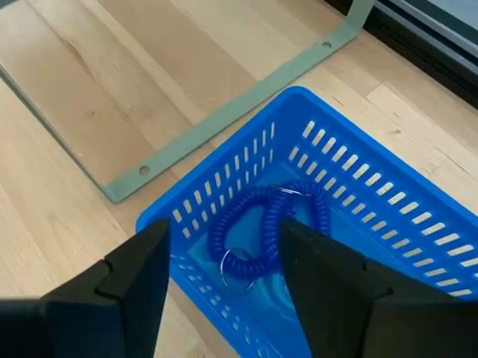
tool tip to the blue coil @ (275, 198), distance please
Approximately 9 cm.

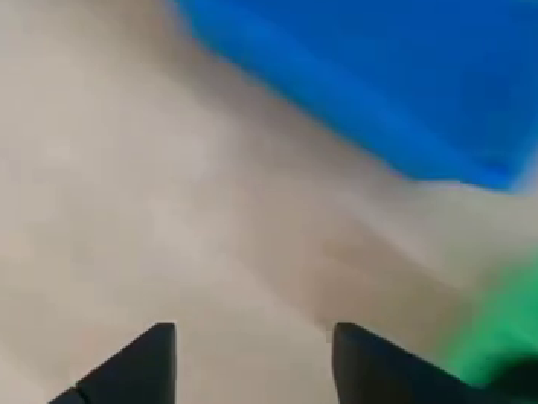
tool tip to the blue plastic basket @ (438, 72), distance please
Approximately 17 cm.

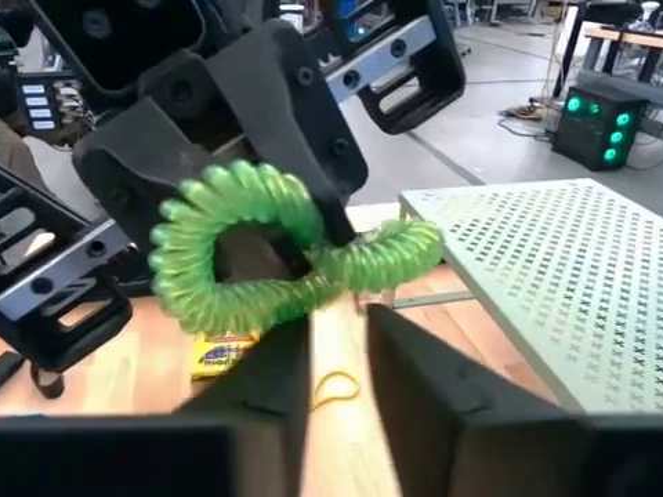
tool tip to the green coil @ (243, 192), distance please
Approximately 5 cm.

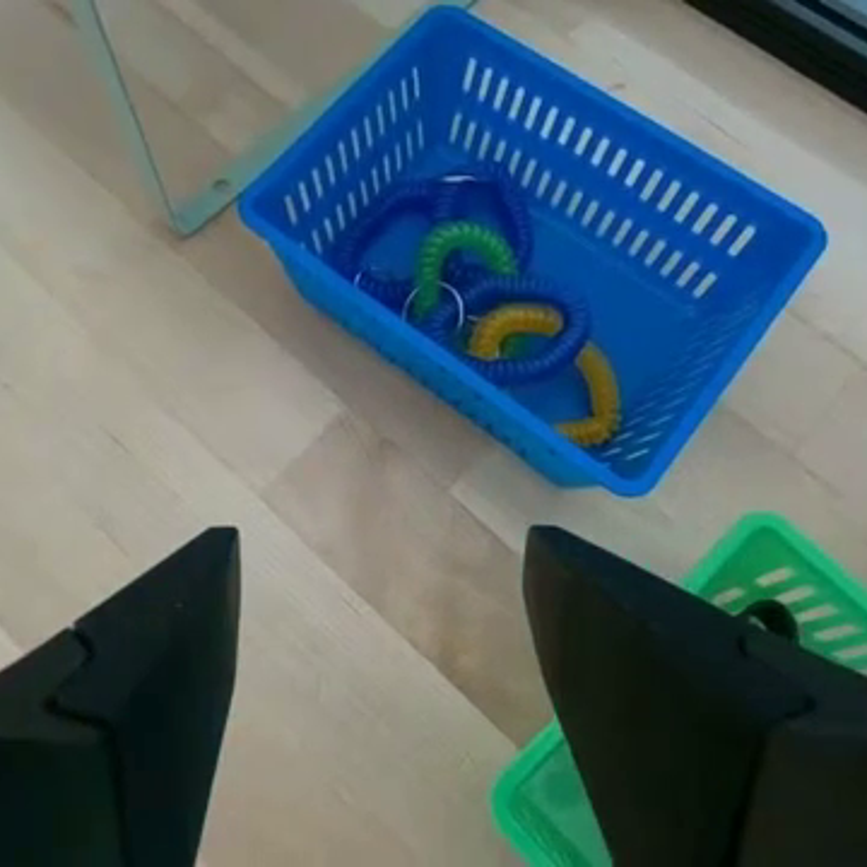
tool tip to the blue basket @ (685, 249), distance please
Approximately 22 cm.

